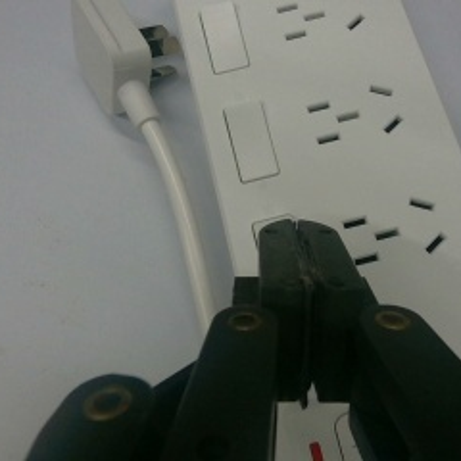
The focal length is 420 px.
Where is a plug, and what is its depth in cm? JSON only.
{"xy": [120, 47], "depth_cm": 14.7}
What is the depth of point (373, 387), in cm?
6.6
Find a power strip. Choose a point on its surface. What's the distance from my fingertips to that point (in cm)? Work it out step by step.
Where the fingertips would meet: at (291, 254), depth: about 11.2 cm
Power strip: at (335, 150), depth: about 14.3 cm
Forward = object depth - fingertip depth = 14.3 - 11.2 = 3.1 cm
Right of the fingertips: about 1.7 cm
Down from the fingertips: about -3.4 cm
Total distance = sqrt(forward^2 + right^2 + down^2) = sqrt(3.1^2 + 1.7^2 + (-3.4)^2) = 4.9 cm
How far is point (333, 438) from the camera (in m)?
0.119
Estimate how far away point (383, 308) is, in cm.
7.3
